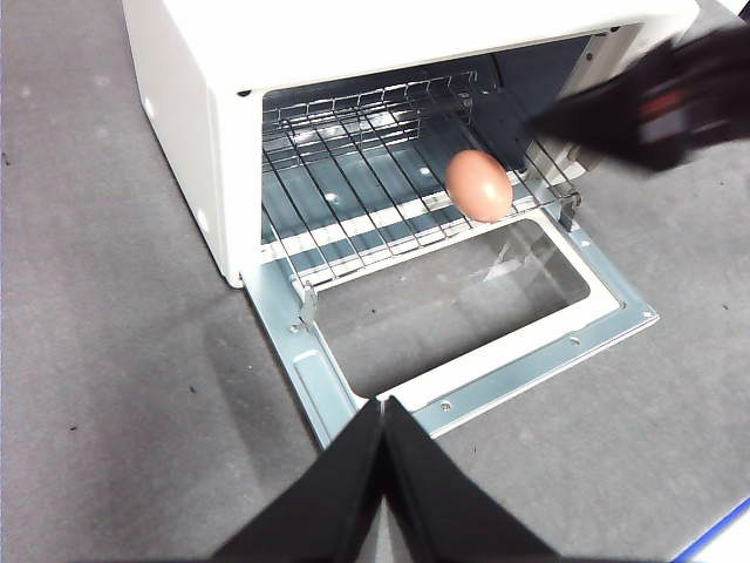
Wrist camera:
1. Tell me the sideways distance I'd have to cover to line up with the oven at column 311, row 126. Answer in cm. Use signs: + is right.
-7.1
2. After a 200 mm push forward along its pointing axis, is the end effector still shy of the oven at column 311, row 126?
Yes.
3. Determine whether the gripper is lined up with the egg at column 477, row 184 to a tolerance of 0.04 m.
No.
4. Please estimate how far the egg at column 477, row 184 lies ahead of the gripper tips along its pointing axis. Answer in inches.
11.8
